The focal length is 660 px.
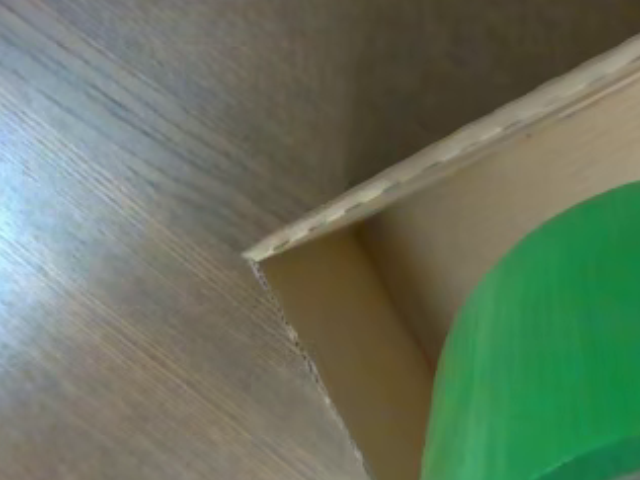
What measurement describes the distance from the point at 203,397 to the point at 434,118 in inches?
5.96

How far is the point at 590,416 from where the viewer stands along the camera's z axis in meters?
0.060

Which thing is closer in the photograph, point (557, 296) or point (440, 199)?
point (557, 296)

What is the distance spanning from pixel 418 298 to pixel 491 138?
6.7 cm

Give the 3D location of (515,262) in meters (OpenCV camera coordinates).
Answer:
(0.029, 0.003, 0.094)

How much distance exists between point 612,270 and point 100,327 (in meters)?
0.258

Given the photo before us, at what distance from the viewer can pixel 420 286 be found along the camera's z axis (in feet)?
0.835

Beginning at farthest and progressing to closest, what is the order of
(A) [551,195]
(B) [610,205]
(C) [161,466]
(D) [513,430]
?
(C) [161,466] > (A) [551,195] > (B) [610,205] > (D) [513,430]

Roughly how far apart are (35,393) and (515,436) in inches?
11.42

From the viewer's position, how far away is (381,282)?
25.9 cm

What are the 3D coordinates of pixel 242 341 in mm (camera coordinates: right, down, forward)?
(-31, 42, 280)

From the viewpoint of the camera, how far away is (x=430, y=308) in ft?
0.835

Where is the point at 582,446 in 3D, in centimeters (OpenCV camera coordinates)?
(2.5, 2.0, 5.8)

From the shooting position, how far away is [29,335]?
30.9cm

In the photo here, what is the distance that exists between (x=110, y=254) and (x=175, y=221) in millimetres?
33

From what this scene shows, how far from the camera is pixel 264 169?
0.266 metres

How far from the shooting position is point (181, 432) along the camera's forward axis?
0.294 m

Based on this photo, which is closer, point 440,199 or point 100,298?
point 440,199

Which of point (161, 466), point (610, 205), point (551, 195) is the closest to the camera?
point (610, 205)

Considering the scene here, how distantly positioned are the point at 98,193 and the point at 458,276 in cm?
15.1

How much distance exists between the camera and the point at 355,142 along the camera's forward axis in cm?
25.4

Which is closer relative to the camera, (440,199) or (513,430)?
(513,430)

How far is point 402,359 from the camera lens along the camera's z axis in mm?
241
